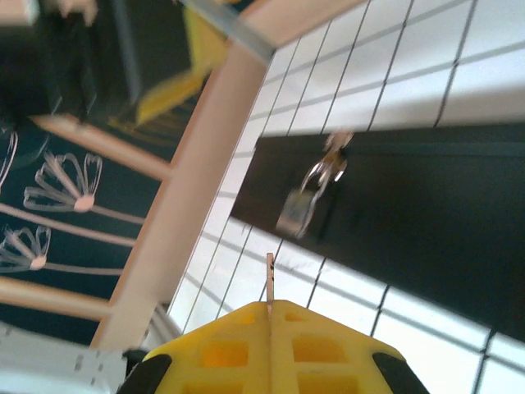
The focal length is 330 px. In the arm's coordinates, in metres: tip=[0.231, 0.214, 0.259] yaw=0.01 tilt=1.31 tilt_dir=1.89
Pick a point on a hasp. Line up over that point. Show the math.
Hasp: pixel (331, 160)
Where the gripper would land: right of the picture
Error right in the picture: about -0.010 m
Error up in the picture: about 0.122 m
Picture right, in the arm's axes = (cos(yaw), sin(yaw)) = (cos(0.01), sin(0.01)) = (1.000, 0.010)
Picture up, in the arm's axes = (-sin(yaw), cos(yaw)) = (-0.010, 1.000)
Move = error right * picture right + error up * picture up = -0.010 * (1.000, 0.010) + 0.122 * (-0.010, 1.000) = (-0.011, 0.122) m
Target = tip + move = (0.231, 0.214) + (-0.011, 0.122) = (0.220, 0.336) m
Length of the move = sqrt((-0.011)^2 + 0.122^2) = 0.122 m
Lined up already (within 0.02 m)? 0.122 >= 0.02, so no
